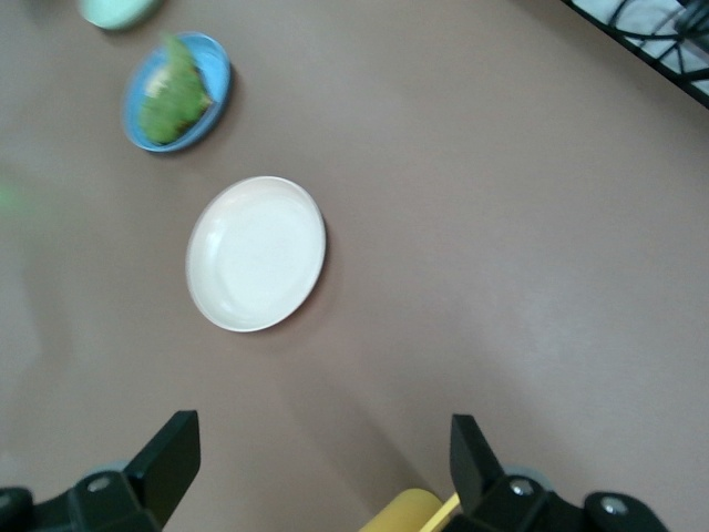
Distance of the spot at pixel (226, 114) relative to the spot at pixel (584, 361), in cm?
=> 56.1 cm
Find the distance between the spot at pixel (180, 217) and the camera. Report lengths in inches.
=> 24.3 in
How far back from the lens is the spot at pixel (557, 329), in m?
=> 0.408 m
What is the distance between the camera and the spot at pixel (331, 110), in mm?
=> 560 mm
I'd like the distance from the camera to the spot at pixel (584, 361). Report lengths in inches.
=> 15.5 in
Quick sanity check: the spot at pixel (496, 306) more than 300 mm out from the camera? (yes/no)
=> Yes
